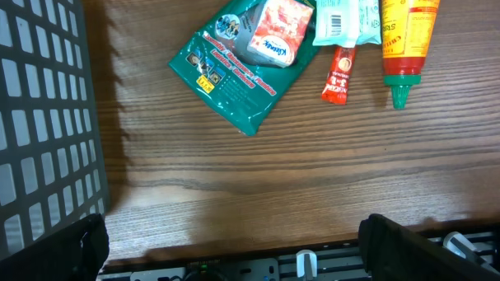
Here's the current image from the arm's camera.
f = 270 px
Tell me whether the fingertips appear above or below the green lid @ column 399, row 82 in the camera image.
below
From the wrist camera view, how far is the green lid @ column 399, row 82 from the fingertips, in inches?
12.5 in
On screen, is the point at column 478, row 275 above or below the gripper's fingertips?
below
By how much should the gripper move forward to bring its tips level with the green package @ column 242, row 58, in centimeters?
26.2 cm
